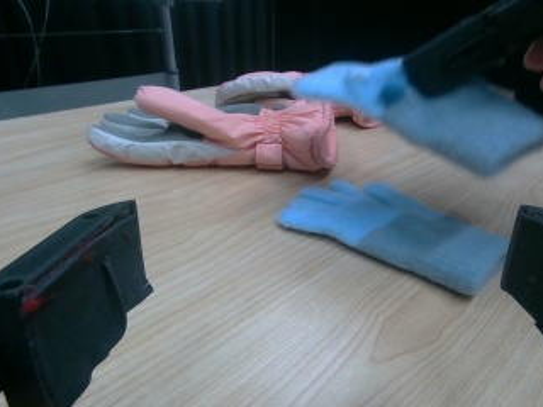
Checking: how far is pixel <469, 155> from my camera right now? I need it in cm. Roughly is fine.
19 cm.
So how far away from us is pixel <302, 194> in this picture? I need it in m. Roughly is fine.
0.26 m.
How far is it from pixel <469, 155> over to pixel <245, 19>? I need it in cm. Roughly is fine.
174 cm.
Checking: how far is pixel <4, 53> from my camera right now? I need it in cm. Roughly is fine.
139 cm.
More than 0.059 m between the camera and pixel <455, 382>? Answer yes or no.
Yes.
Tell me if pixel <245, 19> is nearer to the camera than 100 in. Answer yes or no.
Yes.
